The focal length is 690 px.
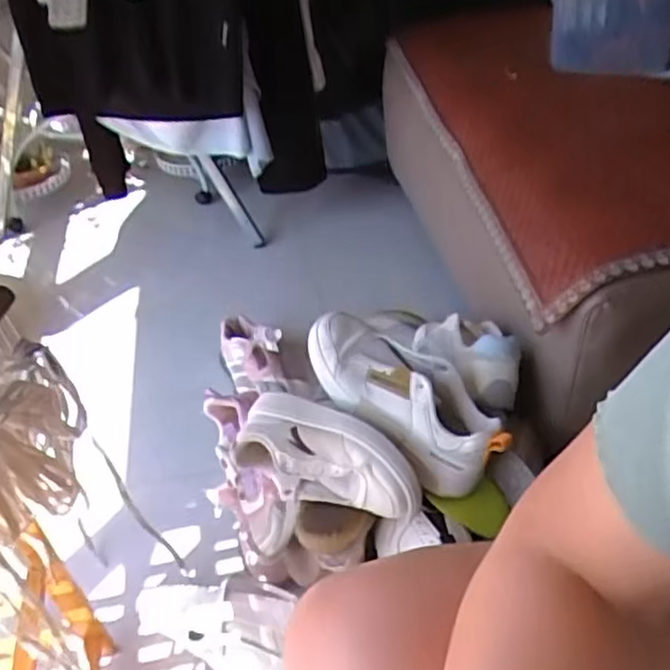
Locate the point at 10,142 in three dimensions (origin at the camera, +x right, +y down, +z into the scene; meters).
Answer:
(-0.762, -0.452, 1.629)

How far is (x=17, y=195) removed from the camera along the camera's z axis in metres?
1.883

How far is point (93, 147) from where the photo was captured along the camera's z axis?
147.9cm

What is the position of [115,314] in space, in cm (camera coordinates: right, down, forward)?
(-47.0, -4.3, 148.5)

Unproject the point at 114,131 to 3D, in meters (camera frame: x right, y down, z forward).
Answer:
(-0.451, -0.416, 1.421)

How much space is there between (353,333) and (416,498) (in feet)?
0.757

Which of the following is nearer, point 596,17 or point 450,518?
point 450,518

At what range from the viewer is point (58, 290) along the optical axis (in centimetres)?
184.2

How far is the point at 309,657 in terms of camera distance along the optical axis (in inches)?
15.85

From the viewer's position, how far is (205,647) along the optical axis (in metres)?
0.859

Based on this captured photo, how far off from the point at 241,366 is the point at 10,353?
2.036ft

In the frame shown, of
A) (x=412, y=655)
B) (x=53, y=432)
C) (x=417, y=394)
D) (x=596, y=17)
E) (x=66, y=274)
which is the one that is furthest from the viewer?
(x=66, y=274)

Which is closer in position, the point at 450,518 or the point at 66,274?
the point at 450,518

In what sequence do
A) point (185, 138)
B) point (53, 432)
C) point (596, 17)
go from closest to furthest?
point (53, 432) → point (596, 17) → point (185, 138)

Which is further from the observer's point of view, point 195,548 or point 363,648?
point 195,548

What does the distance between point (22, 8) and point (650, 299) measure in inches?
40.60

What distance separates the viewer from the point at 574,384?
87.5 cm

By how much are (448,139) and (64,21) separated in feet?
1.993

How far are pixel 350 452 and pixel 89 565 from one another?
1.601 ft

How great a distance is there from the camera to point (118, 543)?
104.3 centimetres

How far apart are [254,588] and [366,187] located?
3.715 ft

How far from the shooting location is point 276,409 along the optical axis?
2.934 ft

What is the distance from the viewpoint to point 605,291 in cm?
78.9
